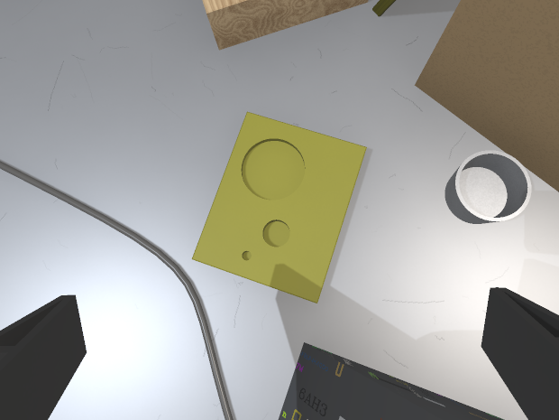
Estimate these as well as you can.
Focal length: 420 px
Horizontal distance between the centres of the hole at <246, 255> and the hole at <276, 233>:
1.7 cm
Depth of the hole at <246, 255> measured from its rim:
0.4 cm
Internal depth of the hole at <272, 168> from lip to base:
0.3 cm
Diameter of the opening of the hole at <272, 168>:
3.1 cm
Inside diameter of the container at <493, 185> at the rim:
2.8 cm
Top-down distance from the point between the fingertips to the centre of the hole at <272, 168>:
6.5 cm
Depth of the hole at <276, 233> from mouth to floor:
0.5 cm
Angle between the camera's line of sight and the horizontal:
79°
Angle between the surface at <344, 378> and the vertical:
35°
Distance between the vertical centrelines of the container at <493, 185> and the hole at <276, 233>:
9.5 cm
